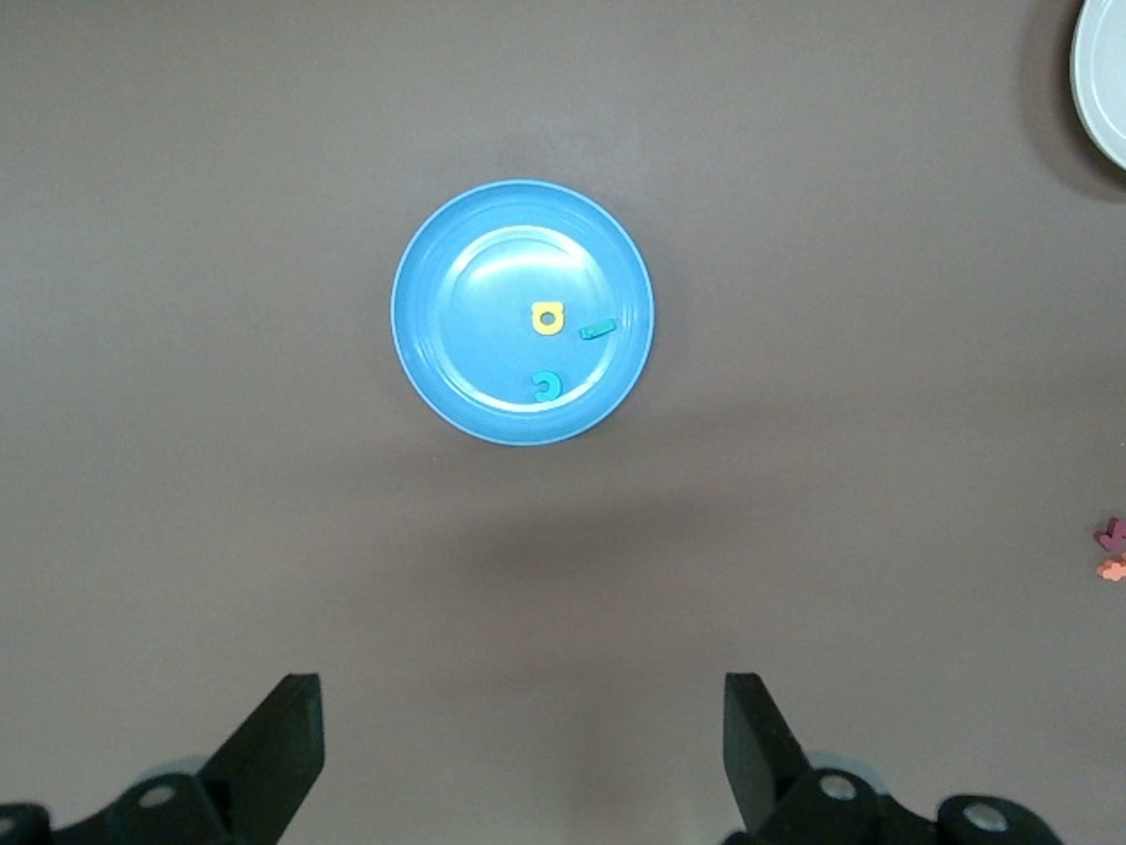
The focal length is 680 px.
Question: From this photo, how wide is the blue plate?
Answer: 19.8 cm.

